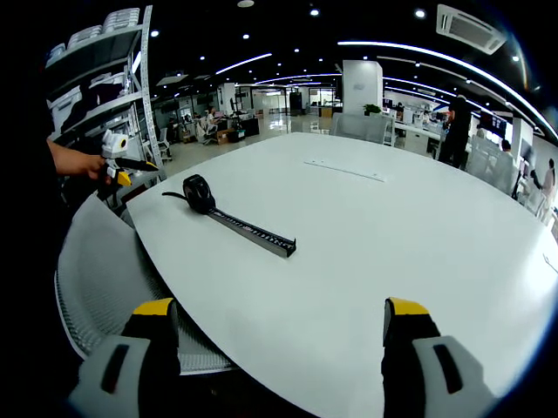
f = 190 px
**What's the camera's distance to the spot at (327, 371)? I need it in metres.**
approximately 0.14 m

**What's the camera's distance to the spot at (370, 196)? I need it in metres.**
approximately 0.44 m

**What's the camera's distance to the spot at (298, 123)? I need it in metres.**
approximately 5.09 m

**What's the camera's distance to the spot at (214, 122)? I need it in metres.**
approximately 4.58 m

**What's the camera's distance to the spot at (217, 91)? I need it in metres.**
approximately 5.20 m

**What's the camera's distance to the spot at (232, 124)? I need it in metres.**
approximately 4.69 m

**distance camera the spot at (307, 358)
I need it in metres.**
approximately 0.16 m

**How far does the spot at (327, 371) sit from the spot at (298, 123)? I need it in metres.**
approximately 5.80 m

